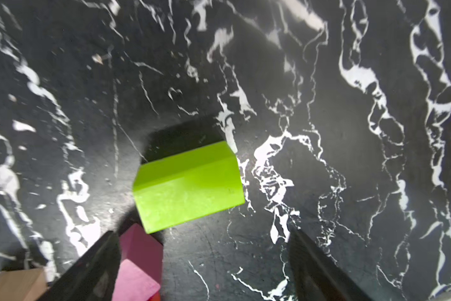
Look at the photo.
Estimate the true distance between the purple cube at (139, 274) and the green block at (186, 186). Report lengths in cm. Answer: About 5.9 centimetres apart.
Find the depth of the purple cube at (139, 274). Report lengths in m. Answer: Estimated at 0.127 metres.
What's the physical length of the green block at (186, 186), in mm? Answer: It's 60 millimetres long.
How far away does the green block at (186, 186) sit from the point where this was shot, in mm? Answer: Somewhere near 119 millimetres.
